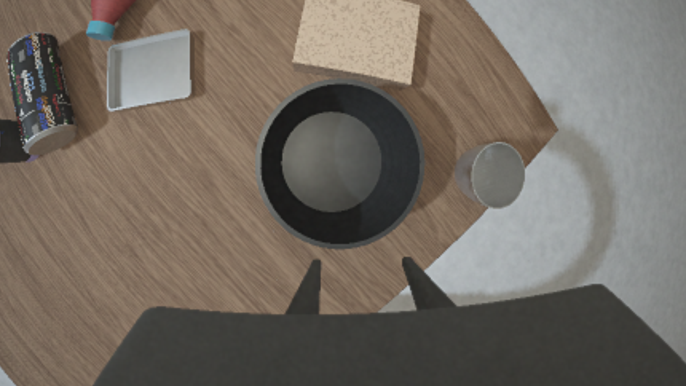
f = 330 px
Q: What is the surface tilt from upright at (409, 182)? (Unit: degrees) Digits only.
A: 3
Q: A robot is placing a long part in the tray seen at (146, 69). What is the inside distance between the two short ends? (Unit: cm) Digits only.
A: 9
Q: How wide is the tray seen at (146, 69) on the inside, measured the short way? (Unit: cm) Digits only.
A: 7
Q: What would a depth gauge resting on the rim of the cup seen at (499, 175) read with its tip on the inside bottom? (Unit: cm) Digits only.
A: 4
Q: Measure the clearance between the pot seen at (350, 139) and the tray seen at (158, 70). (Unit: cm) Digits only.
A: 9
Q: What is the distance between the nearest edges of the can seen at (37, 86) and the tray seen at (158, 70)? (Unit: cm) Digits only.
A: 4
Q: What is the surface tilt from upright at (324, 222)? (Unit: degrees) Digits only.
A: 11
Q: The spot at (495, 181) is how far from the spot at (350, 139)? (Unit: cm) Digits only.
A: 17
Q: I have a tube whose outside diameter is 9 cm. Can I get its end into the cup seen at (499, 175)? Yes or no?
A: no
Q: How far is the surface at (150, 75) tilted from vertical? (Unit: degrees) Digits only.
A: 90
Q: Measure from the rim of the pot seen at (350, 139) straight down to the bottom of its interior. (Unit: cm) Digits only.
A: 8
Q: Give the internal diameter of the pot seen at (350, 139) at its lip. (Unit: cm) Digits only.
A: 12
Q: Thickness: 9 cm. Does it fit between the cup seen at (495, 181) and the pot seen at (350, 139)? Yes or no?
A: no
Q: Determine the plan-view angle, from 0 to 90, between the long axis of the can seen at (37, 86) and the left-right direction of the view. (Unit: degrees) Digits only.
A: 67
